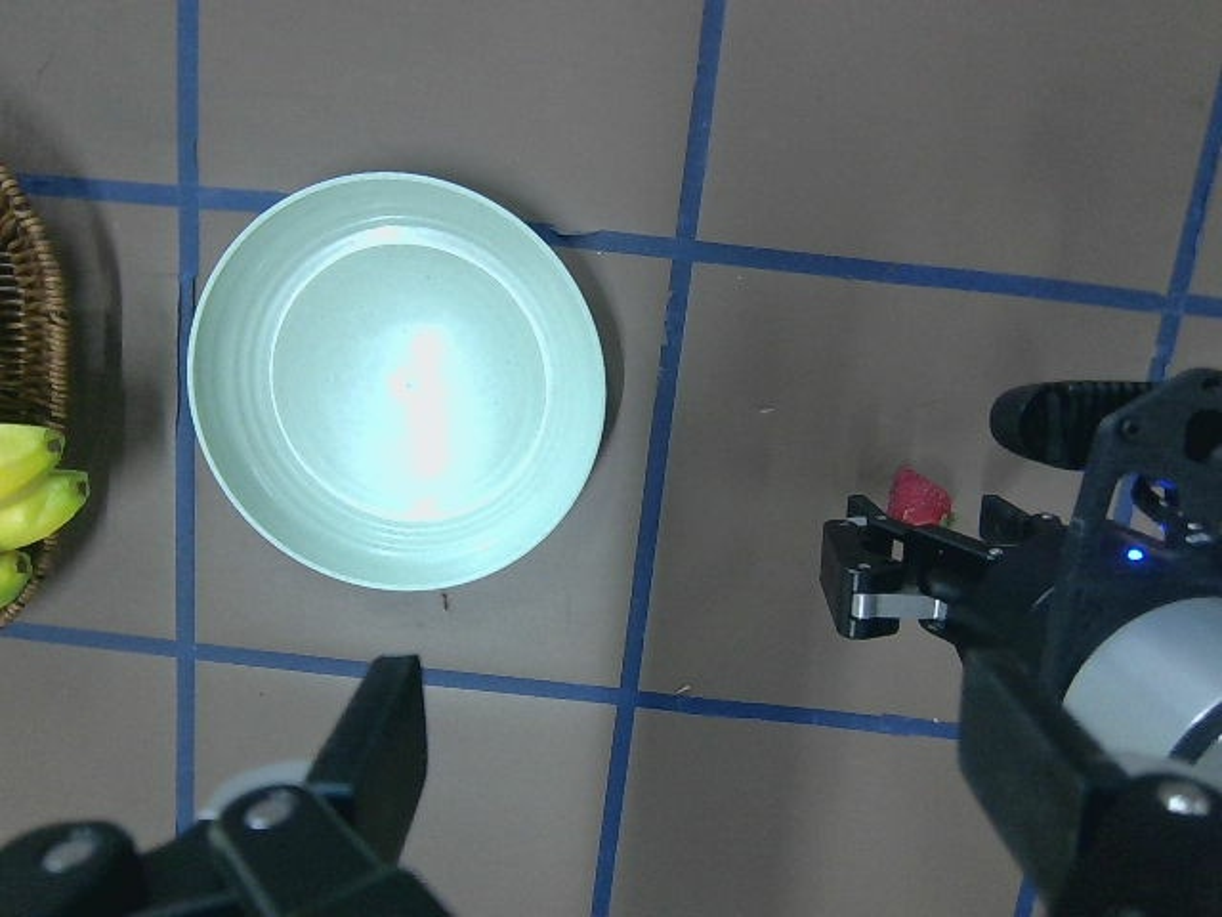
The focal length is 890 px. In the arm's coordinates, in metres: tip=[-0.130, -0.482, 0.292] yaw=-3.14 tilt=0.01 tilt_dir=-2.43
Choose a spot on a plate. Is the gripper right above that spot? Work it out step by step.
Plate: pixel (396, 381)
Spot straight below the gripper: (659, 416)
Gap right in the picture ≈ -0.130 m
Gap up in the picture ≈ 0.020 m
Picture right, in the arm's axes = (cos(yaw), sin(yaw)) = (cos(-3.14), sin(-3.14)) = (-1.000, -0.002)
Picture up, in the arm's axes = (-sin(yaw), cos(yaw)) = (0.002, -1.000)
Move = gap right · picture right + gap up · picture up = -0.130 · (-1.000, -0.002) + 0.020 · (0.002, -1.000) = (0.130, -0.020) m
New position = tip + move = (-0.130, -0.482) + (0.130, -0.020) = (0.000, -0.502) m
Length of the move = √(0.130² + (-0.020)²) = 0.132 m
Lined up (within 0.02 m)? 0.132 ≥ 0.02, so no
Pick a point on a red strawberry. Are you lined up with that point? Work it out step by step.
Red strawberry: pixel (919, 501)
Spot straight below the gripper: (659, 416)
Gap right in the picture ≈ 0.125 m
Gap up in the picture ≈ -0.039 m
Picture right, in the arm's axes = (cos(yaw), sin(yaw)) = (cos(-3.14), sin(-3.14)) = (-1.000, -0.002)
Picture up, in the arm's axes = (-sin(yaw), cos(yaw)) = (0.002, -1.000)
Move = gap right · picture right + gap up · picture up = 0.125 · (-1.000, -0.002) + (-0.039) · (0.002, -1.000) = (-0.125, 0.039) m
New position = tip + move = (-0.130, -0.482) + (-0.125, 0.039) = (-0.255, -0.443) m
Length of the move = √((-0.125)² + 0.039²) = 0.131 m
Lined up (within 0.02 m)? 0.131 ≥ 0.02, so no
